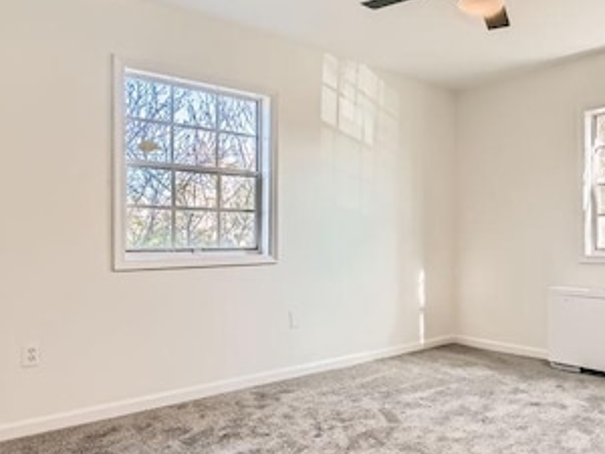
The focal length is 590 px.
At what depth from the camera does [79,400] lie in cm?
367

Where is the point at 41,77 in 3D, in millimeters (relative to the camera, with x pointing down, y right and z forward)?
(-824, -1391, 3610)

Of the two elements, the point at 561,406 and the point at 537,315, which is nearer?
the point at 561,406

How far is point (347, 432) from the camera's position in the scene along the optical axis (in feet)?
10.5

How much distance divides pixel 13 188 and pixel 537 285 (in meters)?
3.87

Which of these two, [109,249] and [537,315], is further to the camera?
[537,315]

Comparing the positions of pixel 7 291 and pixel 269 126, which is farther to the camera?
pixel 269 126

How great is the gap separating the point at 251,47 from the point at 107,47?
98 cm

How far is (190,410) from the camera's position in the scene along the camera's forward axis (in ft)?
12.5

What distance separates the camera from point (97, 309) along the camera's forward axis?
3752 millimetres

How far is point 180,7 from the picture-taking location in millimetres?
4031

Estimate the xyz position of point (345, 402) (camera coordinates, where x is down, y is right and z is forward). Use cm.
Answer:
(112, 30, 377)

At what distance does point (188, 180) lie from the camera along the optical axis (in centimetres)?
420

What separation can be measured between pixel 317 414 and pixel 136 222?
1.65 m

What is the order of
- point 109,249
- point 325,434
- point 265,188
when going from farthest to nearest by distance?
point 265,188, point 109,249, point 325,434

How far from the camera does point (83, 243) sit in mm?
3716

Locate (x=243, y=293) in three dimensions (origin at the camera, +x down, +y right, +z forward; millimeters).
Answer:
(467, -379, 4295)

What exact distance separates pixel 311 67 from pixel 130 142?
4.96ft

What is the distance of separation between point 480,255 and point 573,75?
183cm

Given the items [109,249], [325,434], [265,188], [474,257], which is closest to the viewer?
[325,434]

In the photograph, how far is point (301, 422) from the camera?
3424 millimetres

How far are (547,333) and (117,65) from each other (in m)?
3.77

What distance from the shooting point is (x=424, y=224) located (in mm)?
5451
